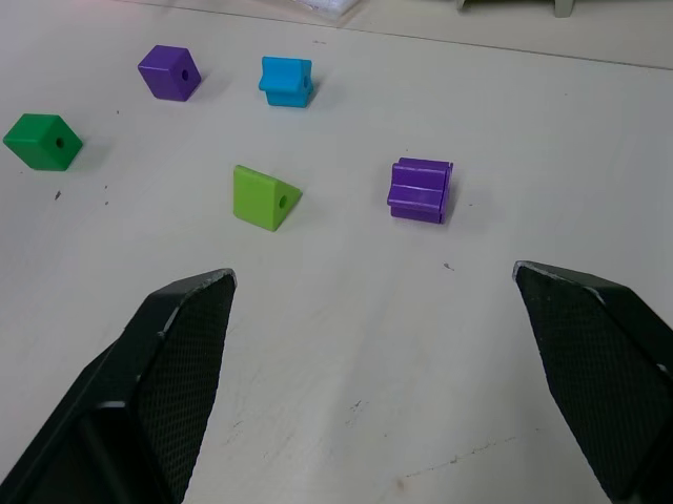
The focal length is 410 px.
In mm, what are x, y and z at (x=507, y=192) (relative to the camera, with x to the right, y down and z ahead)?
(93, -30, 224)

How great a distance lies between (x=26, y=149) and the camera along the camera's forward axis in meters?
0.28

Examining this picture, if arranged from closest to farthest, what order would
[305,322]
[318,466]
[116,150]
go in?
[318,466]
[305,322]
[116,150]

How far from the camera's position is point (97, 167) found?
290mm

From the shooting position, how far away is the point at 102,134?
0.31 m

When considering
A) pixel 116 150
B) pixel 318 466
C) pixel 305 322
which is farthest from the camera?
pixel 116 150

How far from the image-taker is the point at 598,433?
72 mm

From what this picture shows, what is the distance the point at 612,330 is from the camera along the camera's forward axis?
0.07 m

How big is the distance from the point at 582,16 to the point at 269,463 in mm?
351

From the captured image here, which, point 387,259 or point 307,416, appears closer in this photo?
point 307,416

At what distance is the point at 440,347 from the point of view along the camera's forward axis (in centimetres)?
18.7

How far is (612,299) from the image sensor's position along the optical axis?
0.07 metres

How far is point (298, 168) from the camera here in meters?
0.26

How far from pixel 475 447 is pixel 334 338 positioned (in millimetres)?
76

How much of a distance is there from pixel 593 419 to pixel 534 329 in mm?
25

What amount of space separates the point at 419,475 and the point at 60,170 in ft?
0.99

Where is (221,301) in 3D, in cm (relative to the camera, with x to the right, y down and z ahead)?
(-2.6, 1.2, 9.2)

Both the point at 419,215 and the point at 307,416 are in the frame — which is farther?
the point at 419,215

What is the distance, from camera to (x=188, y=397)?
0.07 meters

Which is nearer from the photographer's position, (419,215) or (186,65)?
(419,215)

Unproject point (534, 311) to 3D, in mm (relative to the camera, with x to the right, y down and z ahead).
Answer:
(46, 15, 94)

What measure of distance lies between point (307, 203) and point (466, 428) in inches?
5.68

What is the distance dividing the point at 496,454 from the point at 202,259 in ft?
0.57
